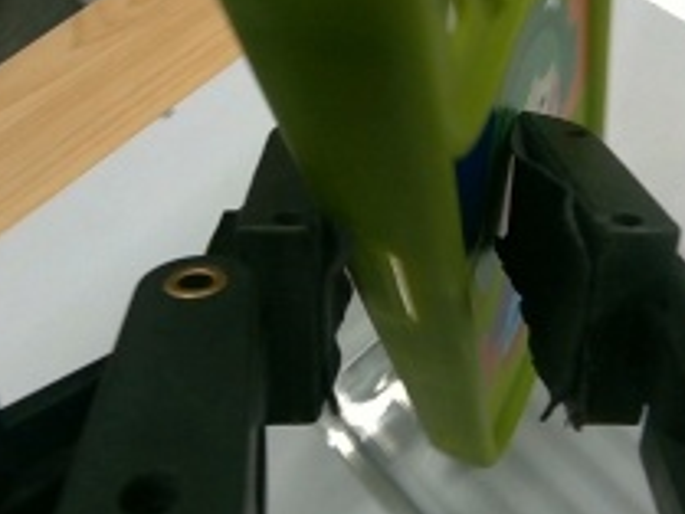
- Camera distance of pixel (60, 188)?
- approximately 25.9 cm
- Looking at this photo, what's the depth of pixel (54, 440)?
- approximately 7.4 cm
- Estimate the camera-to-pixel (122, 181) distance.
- approximately 23.2 cm
